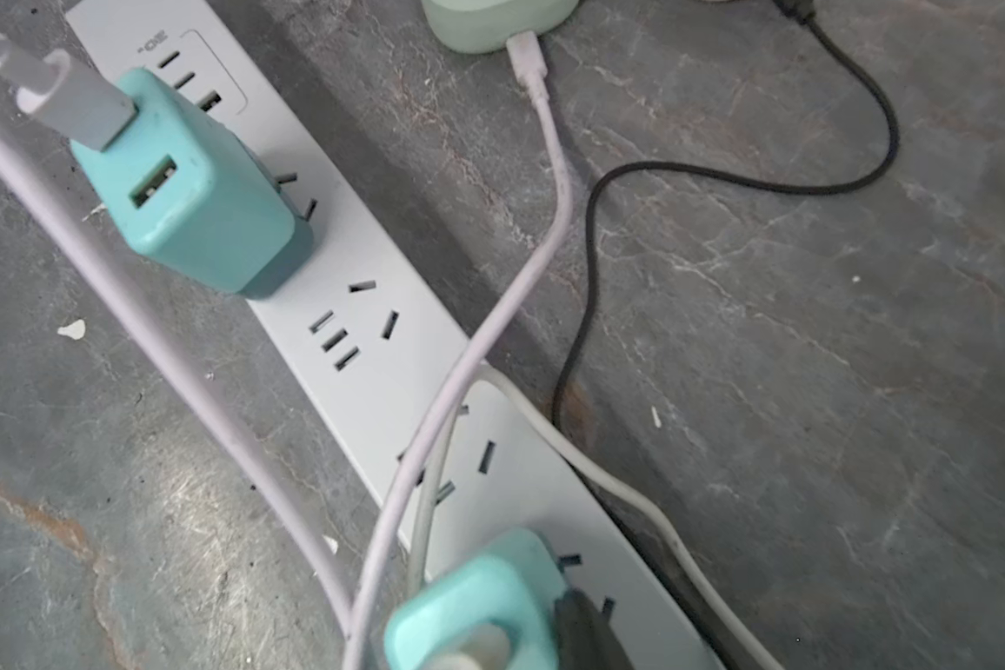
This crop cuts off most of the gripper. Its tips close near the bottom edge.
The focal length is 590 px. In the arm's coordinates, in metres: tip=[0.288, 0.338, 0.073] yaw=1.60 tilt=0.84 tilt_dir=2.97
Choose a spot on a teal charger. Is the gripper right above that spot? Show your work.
Teal charger: pixel (176, 203)
Going straight down, the gripper lands at: (472, 655)
Error right in the image ≈ -0.065 m
Error up in the image ≈ 0.083 m
Image right, in the arm's axes = (cos(yaw), sin(yaw)) = (cos(1.60), sin(1.60)) = (-0.029, 1.000)
Image up, in the arm's axes = (-sin(yaw), cos(yaw)) = (-1.000, -0.029)
Move = error right × image right + error up × image up = -0.065 × (-0.029, 1.000) + 0.083 × (-1.000, -0.029) = (-0.081, -0.067) m
New position = tip + move = (0.288, 0.338) + (-0.081, -0.067) = (0.207, 0.271) m
Distance to move = √((-0.081)² + (-0.067)²) = 0.105 m
Lined up (within 0.02 m)? 0.105 ≥ 0.02, so no
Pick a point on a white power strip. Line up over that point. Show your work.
White power strip: pixel (358, 318)
Going straight down, the gripper lands at: (472, 655)
Error right in the image ≈ -0.022 m
Error up in the image ≈ 0.074 m
Image right, in the arm's axes = (cos(yaw), sin(yaw)) = (cos(1.60), sin(1.60)) = (-0.029, 1.000)
Image up, in the arm's axes = (-sin(yaw), cos(yaw)) = (-1.000, -0.029)
Move = error right × image right + error up × image up = -0.022 × (-0.029, 1.000) + 0.074 × (-1.000, -0.029) = (-0.073, -0.024) m
New position = tip + move = (0.288, 0.338) + (-0.073, -0.024) = (0.215, 0.314) m
Distance to move = √((-0.073)² + (-0.024)²) = 0.077 m
Already lined up (within 0.02 m)? 0.077 ≥ 0.02, so no
